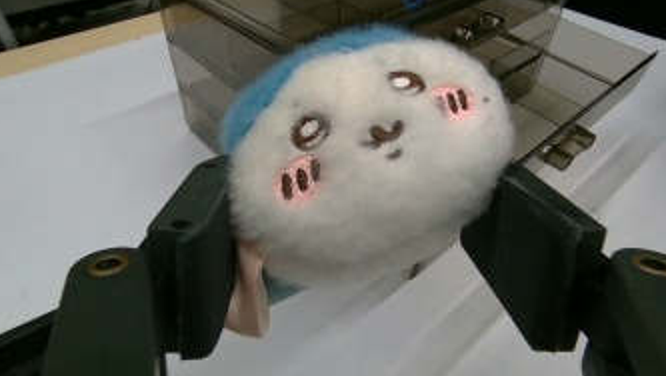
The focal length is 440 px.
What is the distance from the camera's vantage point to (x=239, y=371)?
18.6cm

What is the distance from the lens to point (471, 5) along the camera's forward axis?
0.741ft

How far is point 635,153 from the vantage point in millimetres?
301

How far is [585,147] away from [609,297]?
185 mm

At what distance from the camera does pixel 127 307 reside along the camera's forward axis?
0.059 meters

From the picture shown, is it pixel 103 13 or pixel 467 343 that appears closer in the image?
pixel 467 343

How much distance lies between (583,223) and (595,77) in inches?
10.92

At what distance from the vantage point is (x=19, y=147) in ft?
0.941

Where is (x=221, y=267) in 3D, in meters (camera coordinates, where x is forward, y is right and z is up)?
(0.081, -0.021, -0.015)

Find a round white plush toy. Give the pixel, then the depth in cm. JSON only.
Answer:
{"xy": [371, 153], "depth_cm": 8.3}

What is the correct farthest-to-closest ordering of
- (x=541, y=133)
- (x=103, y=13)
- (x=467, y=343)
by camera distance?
1. (x=103, y=13)
2. (x=541, y=133)
3. (x=467, y=343)

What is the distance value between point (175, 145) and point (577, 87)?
0.936 ft

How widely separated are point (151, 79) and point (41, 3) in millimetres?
1410

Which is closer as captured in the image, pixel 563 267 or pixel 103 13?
pixel 563 267

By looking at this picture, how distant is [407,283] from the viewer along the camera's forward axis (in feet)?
0.724

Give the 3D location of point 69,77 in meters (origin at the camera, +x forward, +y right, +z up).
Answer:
(0.353, -0.218, 0.092)

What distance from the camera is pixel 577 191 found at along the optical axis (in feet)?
0.893

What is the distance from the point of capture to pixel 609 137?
0.314 meters
